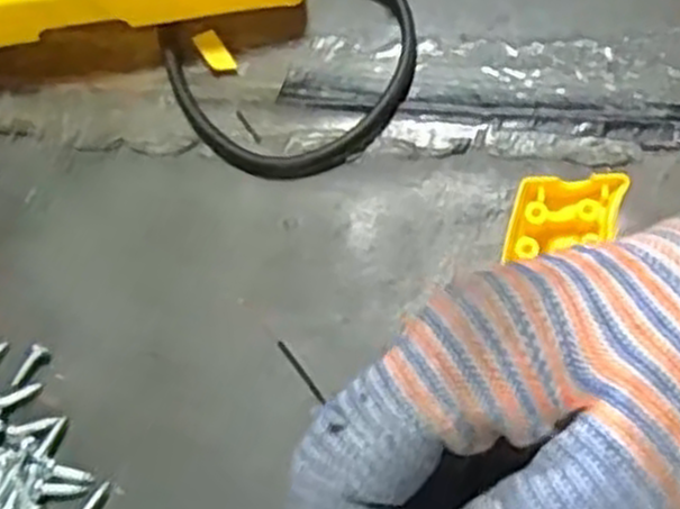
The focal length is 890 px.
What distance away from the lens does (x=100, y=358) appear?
0.299m

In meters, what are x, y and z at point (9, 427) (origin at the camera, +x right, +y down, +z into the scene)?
(-0.096, 0.050, 0.294)

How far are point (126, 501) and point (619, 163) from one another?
18.6 cm

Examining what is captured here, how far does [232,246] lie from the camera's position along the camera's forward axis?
306mm

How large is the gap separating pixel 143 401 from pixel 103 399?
0.012 metres

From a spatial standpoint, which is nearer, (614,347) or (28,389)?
(614,347)

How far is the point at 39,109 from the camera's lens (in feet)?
1.109

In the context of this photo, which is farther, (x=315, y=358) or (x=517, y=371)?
(x=315, y=358)

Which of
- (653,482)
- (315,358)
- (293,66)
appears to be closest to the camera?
(653,482)

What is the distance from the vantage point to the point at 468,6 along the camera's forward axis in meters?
0.330

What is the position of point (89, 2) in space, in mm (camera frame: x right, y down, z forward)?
(-85, -87, 317)

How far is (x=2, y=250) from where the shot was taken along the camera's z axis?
1.043 feet

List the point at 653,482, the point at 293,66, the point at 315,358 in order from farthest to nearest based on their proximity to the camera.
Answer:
the point at 293,66
the point at 315,358
the point at 653,482

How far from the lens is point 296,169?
0.311 metres

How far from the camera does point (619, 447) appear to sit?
16.4 cm

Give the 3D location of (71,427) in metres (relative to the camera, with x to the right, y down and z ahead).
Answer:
(-0.079, 0.050, 0.293)

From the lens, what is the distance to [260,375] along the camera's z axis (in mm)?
289

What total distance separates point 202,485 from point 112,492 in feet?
0.084

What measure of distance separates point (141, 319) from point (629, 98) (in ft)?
0.590

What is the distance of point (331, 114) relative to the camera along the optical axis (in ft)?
1.045

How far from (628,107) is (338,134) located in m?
0.103

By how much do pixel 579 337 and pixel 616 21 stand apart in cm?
18.7

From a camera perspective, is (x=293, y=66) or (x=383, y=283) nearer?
(x=383, y=283)
